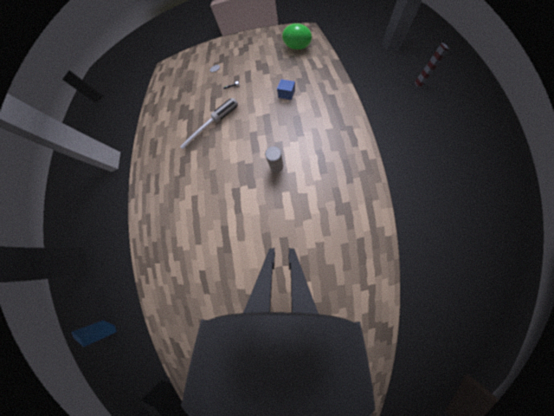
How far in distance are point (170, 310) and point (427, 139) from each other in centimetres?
155.4

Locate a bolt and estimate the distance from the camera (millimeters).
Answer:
[232, 85], 300 millimeters

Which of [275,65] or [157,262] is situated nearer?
[157,262]

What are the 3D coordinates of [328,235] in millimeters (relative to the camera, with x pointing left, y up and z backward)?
(-75, -40, -258)

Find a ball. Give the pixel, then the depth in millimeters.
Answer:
(297, 36), 258 millimeters

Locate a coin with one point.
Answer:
[215,68]

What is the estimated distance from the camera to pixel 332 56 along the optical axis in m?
0.299

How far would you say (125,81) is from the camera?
1315mm

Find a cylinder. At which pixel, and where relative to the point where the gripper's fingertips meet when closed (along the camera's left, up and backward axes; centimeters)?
(274, 159), offset (0.6, 9.5, -9.1)

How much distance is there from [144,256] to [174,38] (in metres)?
2.675

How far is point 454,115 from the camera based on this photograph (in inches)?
35.16

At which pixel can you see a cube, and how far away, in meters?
(286, 89), 0.266 meters

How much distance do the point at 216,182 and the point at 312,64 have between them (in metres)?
0.314

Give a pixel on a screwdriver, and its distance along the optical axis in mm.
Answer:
[215,117], 280 mm

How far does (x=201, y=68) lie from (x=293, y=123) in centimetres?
29.4

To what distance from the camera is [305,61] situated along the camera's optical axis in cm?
30.2

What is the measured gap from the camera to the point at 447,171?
2.828ft

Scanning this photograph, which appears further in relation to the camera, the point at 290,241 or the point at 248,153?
the point at 248,153

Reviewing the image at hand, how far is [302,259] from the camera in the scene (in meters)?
0.257

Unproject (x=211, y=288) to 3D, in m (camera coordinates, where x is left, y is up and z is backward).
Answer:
(0.106, -0.130, -0.264)

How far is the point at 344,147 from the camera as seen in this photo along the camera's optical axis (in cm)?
27.1

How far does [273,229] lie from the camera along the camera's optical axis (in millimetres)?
266

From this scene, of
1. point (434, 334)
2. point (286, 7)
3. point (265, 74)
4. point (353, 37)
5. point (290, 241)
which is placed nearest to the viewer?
point (290, 241)
